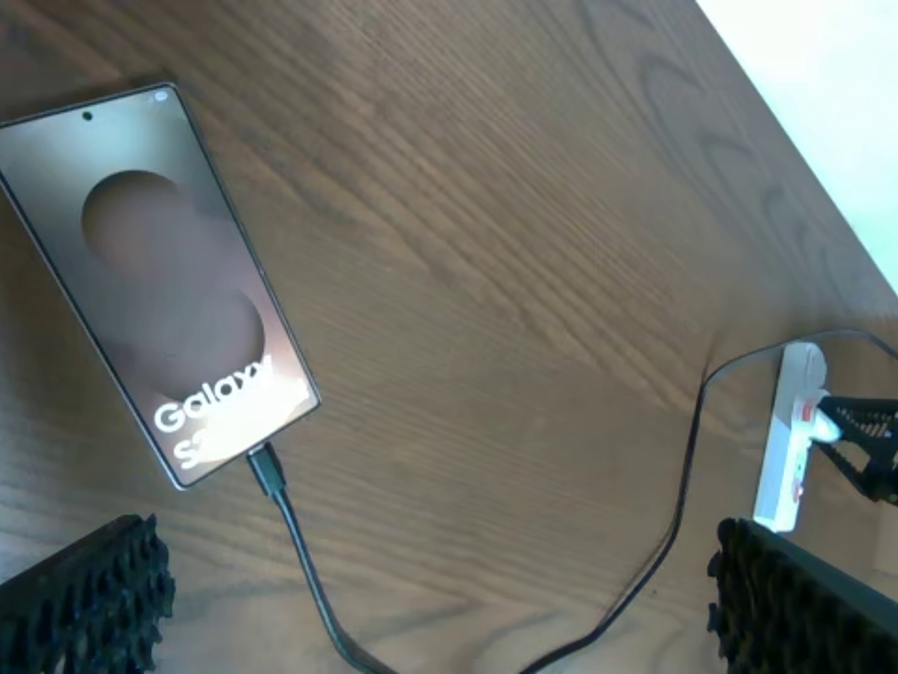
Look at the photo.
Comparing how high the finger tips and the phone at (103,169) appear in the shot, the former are lower.
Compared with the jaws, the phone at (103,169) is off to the left.
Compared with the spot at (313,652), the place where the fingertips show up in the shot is higher.
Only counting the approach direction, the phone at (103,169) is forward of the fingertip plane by 17.6 cm.
